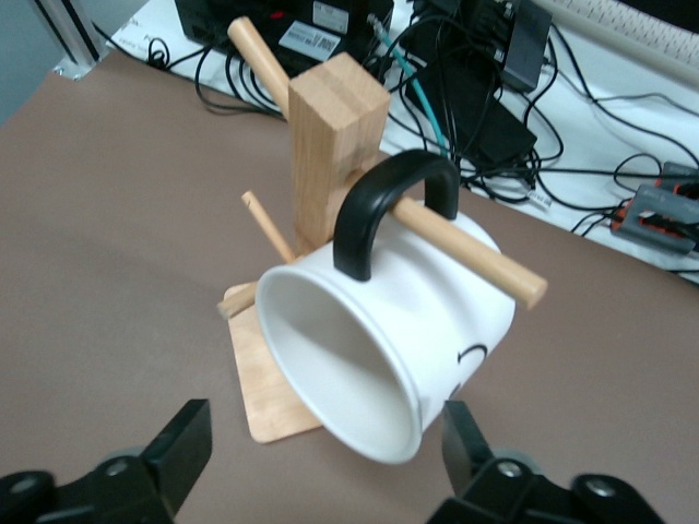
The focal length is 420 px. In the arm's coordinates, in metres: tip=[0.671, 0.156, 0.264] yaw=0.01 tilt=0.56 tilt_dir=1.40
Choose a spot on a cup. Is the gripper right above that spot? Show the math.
Cup: at (377, 324)
Going straight down, the gripper lands at: (313, 456)
Gap right in the image ≈ 0.015 m
Gap up in the image ≈ 0.029 m
Image right, in the arm's axes = (cos(yaw), sin(yaw)) = (cos(0.01), sin(0.01)) = (1.000, 0.010)
Image up, in the arm's axes = (-sin(yaw), cos(yaw)) = (-0.010, 1.000)
Move = gap right × image right + gap up × image up = 0.015 × (1.000, 0.010) + 0.029 × (-0.010, 1.000) = (0.015, 0.029) m
Target = tip + move = (0.671, 0.156) + (0.015, 0.029) = (0.686, 0.185) m
Length of the move = √(0.015² + 0.029²) = 0.033 m
Lined up (within 0.02 m)? 0.033 ≥ 0.02, so no
